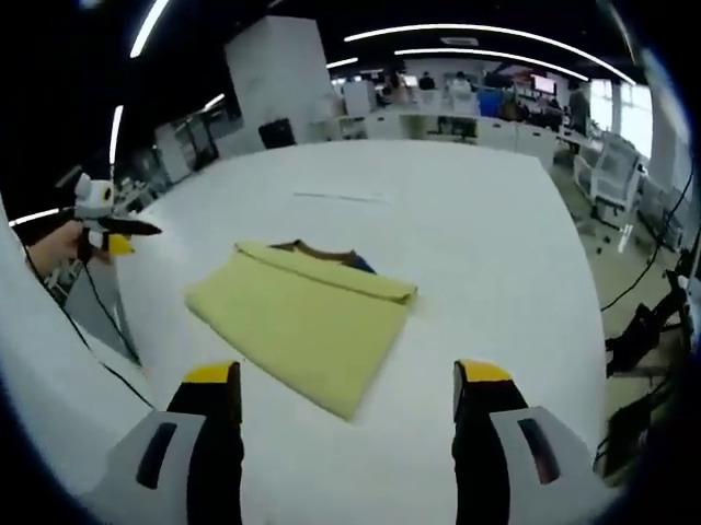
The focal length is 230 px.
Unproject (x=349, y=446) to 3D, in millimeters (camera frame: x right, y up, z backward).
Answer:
(3, -173, -170)

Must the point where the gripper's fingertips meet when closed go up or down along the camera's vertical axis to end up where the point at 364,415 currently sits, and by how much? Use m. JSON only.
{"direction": "down", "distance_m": 0.094}

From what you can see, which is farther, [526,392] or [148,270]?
[148,270]

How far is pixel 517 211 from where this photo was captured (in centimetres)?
39.2

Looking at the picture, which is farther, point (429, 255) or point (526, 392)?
point (429, 255)

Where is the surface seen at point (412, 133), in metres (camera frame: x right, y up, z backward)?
(0.757, 1.511, -2.325)

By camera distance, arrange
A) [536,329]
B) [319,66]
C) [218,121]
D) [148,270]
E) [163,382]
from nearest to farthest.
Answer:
[536,329] → [163,382] → [148,270] → [319,66] → [218,121]

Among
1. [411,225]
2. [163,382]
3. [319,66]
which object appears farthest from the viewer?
[319,66]

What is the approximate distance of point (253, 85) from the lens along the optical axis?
7.873 feet

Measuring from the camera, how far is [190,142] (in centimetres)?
456.9

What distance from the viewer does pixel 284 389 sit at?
227mm

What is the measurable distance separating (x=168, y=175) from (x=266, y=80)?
4.318m

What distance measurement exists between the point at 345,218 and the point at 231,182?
2.623 feet

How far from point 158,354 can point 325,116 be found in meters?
2.847

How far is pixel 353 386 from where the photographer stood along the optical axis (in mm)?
218

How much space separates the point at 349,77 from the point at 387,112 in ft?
11.635

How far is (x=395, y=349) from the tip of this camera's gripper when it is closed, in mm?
130

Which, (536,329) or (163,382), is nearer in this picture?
(536,329)

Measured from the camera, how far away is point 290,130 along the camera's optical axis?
8.682 feet

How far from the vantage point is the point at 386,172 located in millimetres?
641

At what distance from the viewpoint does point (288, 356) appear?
25.9 cm

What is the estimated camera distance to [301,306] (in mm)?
313

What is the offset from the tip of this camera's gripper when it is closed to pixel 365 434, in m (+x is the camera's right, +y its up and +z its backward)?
(0.006, -0.108, -0.049)

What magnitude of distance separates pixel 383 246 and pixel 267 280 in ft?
0.657

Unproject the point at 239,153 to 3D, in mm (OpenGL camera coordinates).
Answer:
(-1076, 1102, -1958)

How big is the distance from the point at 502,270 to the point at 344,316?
24.0cm

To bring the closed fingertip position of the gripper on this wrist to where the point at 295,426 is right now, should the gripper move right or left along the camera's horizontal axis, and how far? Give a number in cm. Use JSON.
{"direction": "left", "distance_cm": 6.5}
